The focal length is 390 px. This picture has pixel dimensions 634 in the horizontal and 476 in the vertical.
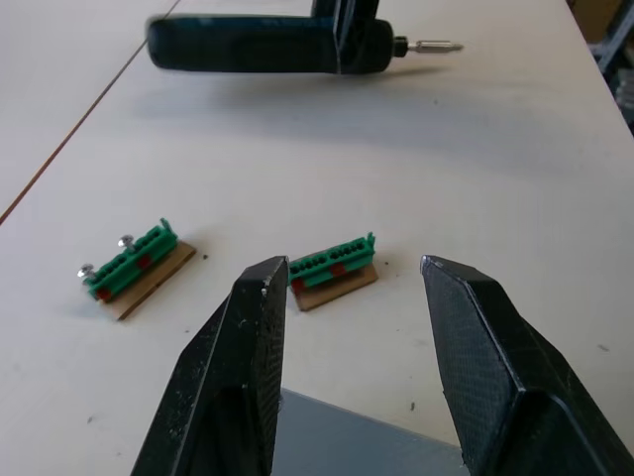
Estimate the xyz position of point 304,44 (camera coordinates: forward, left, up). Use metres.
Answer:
(0.261, 0.009, 0.130)

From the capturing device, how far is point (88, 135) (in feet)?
0.887

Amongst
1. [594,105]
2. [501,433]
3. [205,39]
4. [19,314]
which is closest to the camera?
[501,433]

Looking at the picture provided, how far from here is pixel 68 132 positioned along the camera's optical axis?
0.273 m

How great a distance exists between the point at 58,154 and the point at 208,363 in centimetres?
26.3

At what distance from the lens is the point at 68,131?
0.898 ft

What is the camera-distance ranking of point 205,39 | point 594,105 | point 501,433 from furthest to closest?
1. point 594,105
2. point 205,39
3. point 501,433

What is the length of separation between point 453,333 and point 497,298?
0.013 meters

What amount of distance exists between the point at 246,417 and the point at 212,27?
0.259m

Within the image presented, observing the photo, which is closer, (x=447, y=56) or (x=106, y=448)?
(x=106, y=448)

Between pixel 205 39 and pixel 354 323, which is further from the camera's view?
pixel 205 39

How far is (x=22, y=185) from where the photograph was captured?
241 mm

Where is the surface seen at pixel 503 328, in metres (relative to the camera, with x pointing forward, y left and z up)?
(0.066, -0.032, -0.015)

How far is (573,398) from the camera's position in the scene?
57mm

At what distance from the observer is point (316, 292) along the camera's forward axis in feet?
0.628

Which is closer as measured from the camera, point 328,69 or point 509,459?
point 509,459

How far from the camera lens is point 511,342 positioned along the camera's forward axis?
0.208 ft

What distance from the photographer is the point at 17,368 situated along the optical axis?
17.3 centimetres

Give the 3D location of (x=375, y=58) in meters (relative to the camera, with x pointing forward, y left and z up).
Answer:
(0.280, -0.042, 0.129)

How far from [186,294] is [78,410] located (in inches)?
2.59

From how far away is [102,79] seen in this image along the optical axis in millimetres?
312

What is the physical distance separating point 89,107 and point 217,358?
0.300 m

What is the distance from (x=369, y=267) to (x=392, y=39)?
0.178 meters
